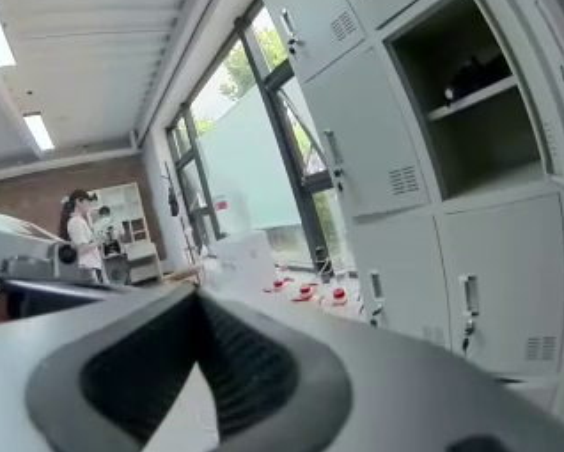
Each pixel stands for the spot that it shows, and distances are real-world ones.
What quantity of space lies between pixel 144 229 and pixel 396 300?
191.62 inches

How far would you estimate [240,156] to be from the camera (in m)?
2.708

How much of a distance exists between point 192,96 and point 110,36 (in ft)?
4.831

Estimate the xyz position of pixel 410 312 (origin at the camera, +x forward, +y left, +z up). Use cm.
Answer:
(82.3, -38.7, -26.7)

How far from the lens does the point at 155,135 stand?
4.003m

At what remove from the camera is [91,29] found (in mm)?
1569

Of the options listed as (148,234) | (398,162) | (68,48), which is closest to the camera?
(398,162)

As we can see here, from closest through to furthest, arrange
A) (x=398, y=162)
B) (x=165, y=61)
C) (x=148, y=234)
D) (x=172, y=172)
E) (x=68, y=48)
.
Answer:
(x=398, y=162) → (x=68, y=48) → (x=165, y=61) → (x=172, y=172) → (x=148, y=234)

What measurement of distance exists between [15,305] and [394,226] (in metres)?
0.818

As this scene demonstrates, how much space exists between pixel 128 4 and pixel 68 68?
111.3 cm

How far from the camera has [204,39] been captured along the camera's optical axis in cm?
208.1

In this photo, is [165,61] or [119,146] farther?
[119,146]

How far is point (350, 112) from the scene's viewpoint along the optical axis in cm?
75.1

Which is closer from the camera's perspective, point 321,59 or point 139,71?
point 321,59

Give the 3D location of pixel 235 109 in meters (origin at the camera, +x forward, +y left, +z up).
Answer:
(2.520, 0.448, 1.184)

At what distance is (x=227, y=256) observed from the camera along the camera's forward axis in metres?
2.028

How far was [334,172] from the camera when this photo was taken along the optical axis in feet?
2.843

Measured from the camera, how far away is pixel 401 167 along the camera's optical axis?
2.313 ft

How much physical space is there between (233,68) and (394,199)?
2.342 metres

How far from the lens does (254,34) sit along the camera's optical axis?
6.479ft

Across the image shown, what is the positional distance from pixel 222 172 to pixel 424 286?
2.712 metres

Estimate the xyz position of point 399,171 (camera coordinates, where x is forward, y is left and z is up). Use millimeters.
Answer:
(711, -319, 134)

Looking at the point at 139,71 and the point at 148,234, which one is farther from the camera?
the point at 148,234
